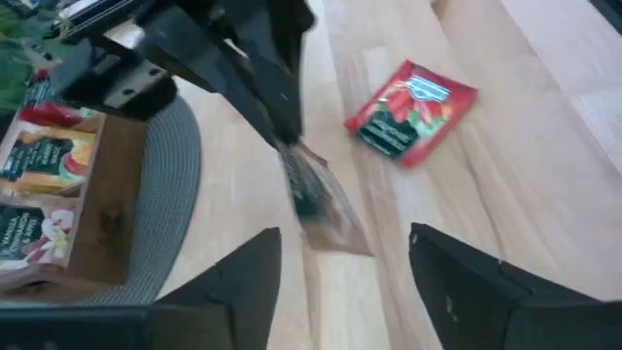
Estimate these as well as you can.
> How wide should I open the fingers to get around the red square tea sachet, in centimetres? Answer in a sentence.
The width across the red square tea sachet works out to 7 cm.
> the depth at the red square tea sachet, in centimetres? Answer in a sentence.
The distance between the lens and the red square tea sachet is 23 cm.
